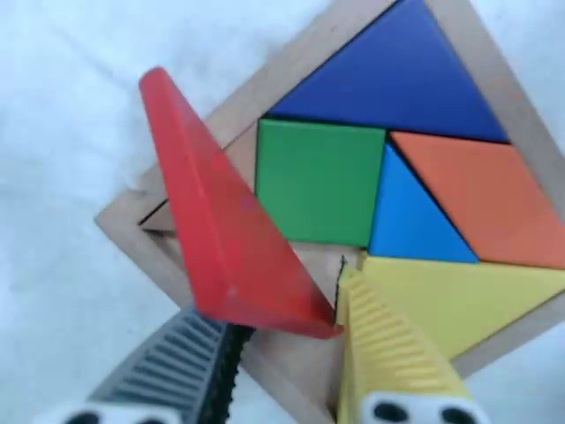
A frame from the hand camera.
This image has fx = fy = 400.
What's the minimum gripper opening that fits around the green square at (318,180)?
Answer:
around 3.5 cm
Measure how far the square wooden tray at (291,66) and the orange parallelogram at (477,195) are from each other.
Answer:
around 6.3 cm
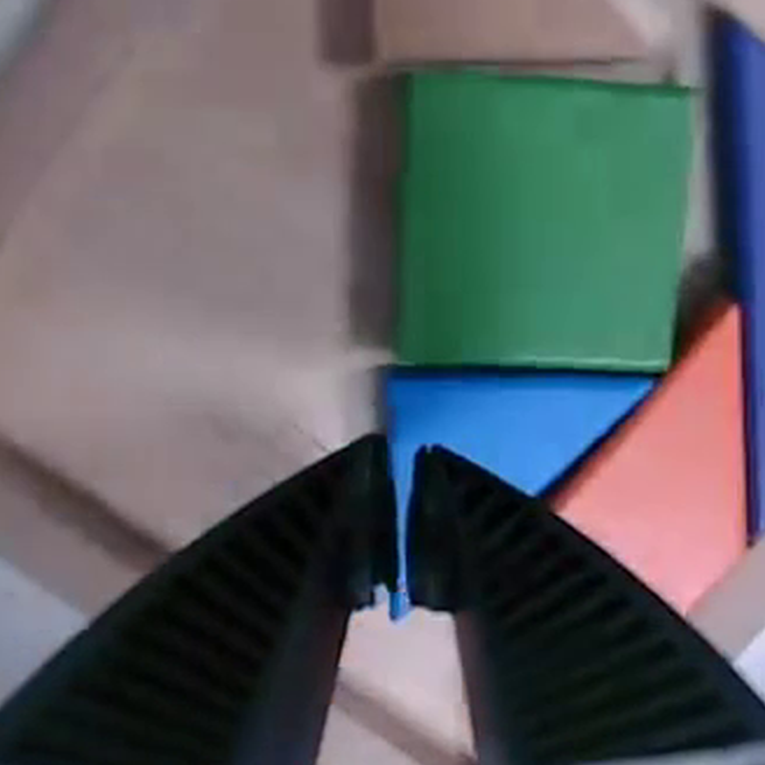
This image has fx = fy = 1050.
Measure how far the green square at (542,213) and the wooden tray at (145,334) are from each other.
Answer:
around 5.4 cm
